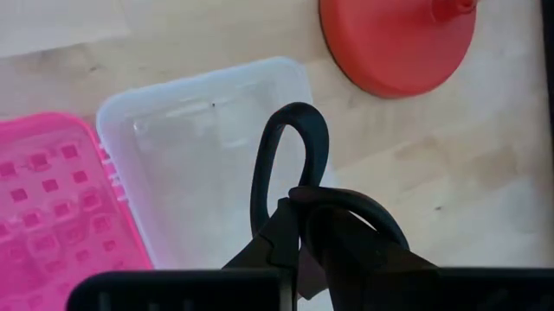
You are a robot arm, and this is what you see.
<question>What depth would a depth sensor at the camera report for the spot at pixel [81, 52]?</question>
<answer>185 millimetres</answer>
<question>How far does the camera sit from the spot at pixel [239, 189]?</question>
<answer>226 millimetres</answer>
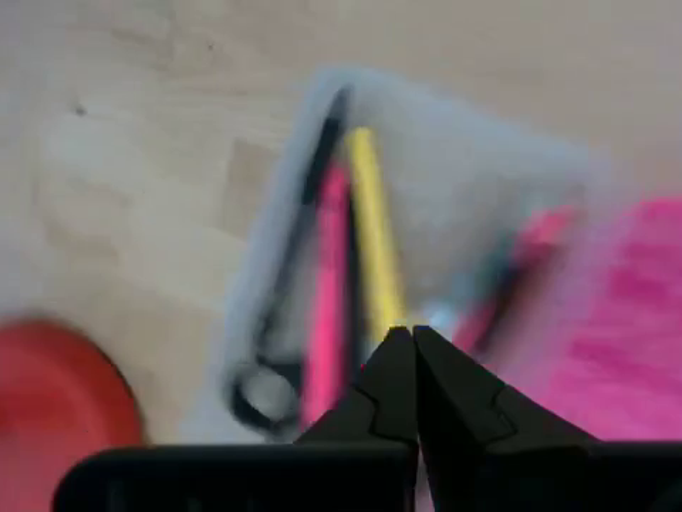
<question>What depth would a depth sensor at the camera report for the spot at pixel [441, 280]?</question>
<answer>213 millimetres</answer>
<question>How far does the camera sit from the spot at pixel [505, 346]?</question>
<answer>208 millimetres</answer>
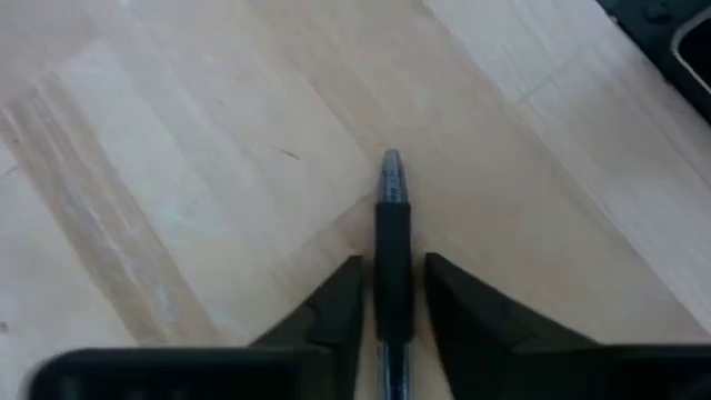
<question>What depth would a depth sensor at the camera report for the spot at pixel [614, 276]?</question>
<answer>101 millimetres</answer>
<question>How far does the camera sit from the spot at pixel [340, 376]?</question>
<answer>62 millimetres</answer>
